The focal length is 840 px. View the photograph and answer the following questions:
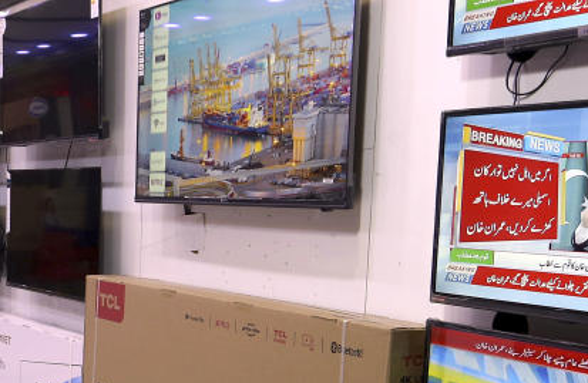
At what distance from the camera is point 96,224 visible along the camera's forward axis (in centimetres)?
365

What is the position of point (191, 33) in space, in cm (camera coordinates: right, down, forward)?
(-37, -56, 303)

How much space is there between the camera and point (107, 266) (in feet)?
12.4

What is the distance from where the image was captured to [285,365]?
7.81ft

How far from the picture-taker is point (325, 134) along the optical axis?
96.6 inches

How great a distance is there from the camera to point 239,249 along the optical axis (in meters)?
2.97

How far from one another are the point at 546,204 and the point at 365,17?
0.92 meters

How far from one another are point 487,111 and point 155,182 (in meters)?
1.59

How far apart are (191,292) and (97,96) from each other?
1166 millimetres

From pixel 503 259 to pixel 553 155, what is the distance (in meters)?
0.26

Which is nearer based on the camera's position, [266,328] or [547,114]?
[547,114]

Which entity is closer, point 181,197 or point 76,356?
point 181,197

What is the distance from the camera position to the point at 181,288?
292cm

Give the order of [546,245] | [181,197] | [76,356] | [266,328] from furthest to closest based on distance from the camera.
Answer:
[76,356], [181,197], [266,328], [546,245]

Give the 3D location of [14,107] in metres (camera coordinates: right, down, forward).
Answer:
(-1.39, -0.42, 4.23)

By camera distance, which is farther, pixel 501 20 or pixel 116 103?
pixel 116 103

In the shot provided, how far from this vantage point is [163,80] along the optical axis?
320 cm

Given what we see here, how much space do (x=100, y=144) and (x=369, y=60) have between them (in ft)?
5.81

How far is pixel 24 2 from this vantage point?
14.7ft

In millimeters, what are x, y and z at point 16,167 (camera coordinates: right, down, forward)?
(-1507, -129, 4596)

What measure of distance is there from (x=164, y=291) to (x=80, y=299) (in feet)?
2.90

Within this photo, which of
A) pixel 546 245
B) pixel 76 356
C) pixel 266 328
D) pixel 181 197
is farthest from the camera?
pixel 76 356

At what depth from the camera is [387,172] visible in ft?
7.86
